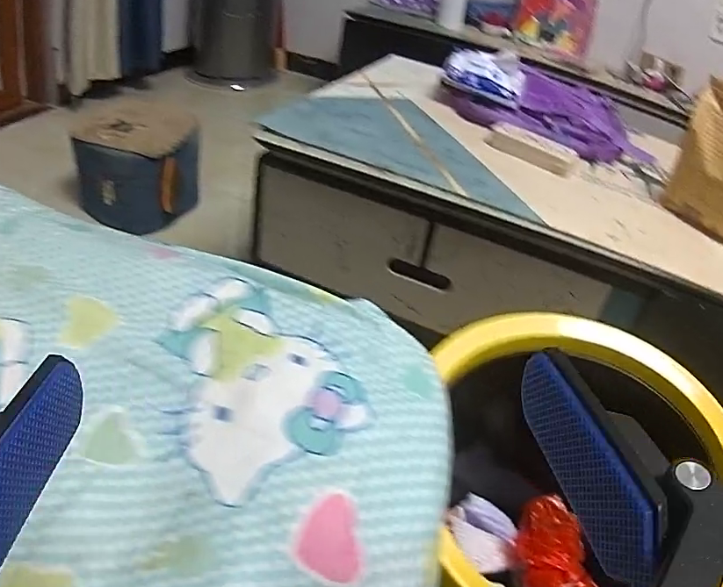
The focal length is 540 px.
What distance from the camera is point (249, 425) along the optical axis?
220mm

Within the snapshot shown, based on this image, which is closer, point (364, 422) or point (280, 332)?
point (364, 422)

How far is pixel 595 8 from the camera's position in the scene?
1779 mm

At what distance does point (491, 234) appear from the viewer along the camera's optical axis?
2.512 feet

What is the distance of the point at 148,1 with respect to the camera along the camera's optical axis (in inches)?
70.32

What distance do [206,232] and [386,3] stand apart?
4.385 feet

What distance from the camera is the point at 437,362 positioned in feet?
1.185

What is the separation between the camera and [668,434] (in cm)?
38.2

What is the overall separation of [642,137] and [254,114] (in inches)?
56.52

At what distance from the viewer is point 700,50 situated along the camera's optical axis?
1685mm

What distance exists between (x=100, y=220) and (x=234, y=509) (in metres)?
1.262

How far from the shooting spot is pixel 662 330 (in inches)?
28.42

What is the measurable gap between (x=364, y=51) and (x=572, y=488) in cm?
198.8

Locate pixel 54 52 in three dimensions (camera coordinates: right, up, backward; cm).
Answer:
(-116.9, 90.2, -167.6)

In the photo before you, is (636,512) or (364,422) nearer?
(636,512)

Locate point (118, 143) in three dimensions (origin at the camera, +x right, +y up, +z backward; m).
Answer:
(-0.563, 0.341, -1.131)

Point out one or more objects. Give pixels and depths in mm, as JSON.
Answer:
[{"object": "blanket", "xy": [139, 272], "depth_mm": 290}]

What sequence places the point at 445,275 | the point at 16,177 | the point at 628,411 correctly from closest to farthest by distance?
the point at 628,411 < the point at 445,275 < the point at 16,177
